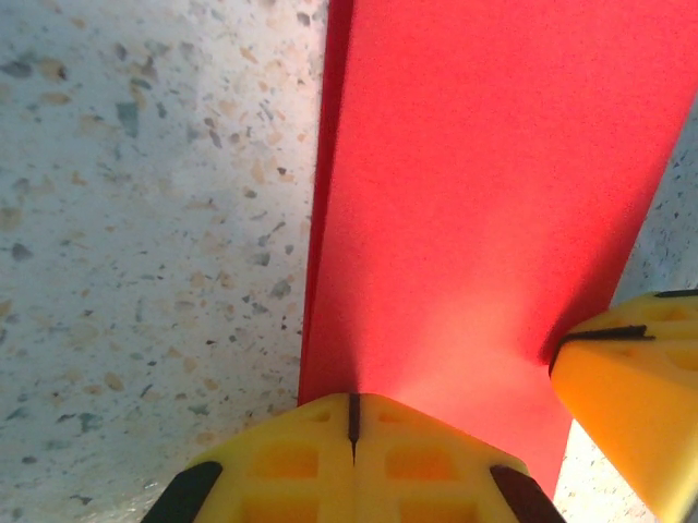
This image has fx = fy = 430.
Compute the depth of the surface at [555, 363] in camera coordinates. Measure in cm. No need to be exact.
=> 12 cm
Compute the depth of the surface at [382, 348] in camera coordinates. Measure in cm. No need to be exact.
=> 9 cm
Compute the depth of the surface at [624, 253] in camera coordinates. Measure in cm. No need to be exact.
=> 13 cm
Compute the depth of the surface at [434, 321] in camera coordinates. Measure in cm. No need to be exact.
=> 10 cm
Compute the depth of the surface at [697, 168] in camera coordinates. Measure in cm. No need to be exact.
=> 14 cm
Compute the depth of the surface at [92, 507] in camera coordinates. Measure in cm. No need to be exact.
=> 7 cm
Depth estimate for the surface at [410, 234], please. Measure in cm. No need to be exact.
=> 9 cm
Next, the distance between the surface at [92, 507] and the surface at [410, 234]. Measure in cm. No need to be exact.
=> 7 cm
